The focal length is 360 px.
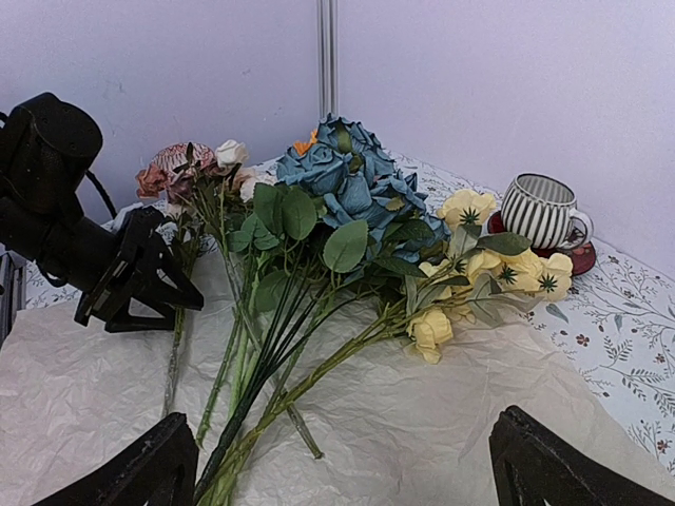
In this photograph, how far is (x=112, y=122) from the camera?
0.501 m

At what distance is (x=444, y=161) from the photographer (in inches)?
24.75

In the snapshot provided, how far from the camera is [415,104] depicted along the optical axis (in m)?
0.624

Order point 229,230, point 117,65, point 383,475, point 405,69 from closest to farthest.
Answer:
point 383,475
point 229,230
point 117,65
point 405,69

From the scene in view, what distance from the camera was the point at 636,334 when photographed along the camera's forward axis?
0.303 metres

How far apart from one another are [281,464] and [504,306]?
25.4cm

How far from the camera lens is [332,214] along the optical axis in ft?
1.024

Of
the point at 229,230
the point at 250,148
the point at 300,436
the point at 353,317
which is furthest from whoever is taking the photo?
the point at 250,148

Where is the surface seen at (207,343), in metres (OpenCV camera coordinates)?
(-0.126, 0.086, 0.318)

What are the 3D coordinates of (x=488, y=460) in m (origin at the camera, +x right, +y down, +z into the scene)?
(0.110, 0.153, 0.219)

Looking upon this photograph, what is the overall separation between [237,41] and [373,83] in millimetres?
282

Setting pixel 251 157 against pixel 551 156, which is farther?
pixel 251 157

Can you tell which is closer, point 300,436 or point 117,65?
point 300,436

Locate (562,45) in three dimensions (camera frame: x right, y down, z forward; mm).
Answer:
(312, -289, 378)

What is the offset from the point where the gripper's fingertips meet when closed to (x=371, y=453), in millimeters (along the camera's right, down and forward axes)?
(21, 90, 132)

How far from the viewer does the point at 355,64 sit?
68.2 centimetres

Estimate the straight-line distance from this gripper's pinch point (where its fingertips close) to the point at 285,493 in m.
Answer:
0.160

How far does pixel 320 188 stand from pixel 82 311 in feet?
0.779

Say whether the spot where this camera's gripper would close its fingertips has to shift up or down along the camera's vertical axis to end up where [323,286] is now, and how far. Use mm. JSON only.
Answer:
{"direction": "up", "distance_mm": 22}

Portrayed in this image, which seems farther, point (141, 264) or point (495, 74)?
point (495, 74)

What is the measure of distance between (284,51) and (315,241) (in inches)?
20.94

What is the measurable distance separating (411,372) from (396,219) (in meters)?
0.151

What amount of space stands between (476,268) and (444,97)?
0.390 m

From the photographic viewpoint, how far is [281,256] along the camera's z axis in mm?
323

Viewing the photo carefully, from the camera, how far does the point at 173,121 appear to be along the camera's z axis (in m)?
0.577

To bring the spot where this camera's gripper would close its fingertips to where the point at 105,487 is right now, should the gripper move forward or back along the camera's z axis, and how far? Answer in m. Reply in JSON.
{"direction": "back", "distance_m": 0.041}

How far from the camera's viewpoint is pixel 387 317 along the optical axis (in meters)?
0.304
